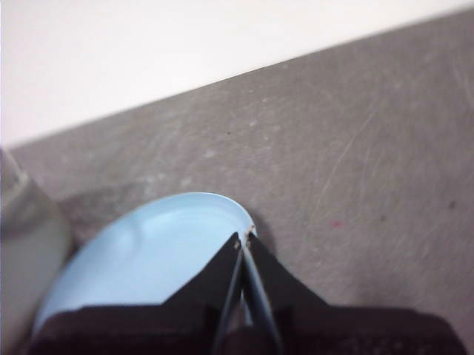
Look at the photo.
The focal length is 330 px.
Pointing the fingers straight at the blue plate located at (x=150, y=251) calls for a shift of 0.09 m left and 0.12 m down.
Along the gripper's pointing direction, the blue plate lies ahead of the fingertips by 0.18 m.
